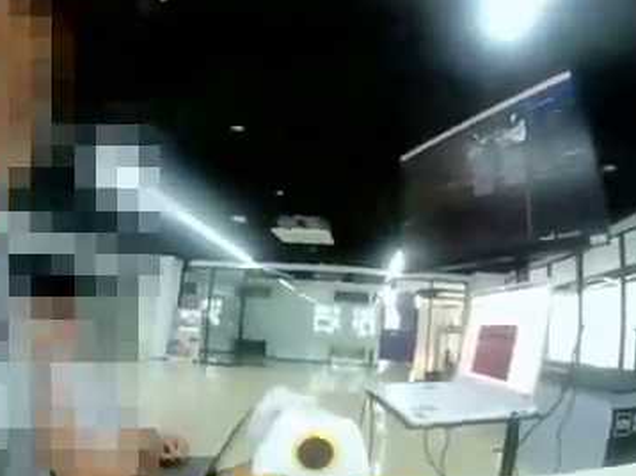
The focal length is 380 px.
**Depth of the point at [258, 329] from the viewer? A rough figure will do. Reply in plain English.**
Maybe 169 inches.

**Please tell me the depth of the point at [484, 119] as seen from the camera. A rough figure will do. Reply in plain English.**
Close to 31 inches.

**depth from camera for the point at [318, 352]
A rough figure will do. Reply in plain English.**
Estimated at 166 inches.

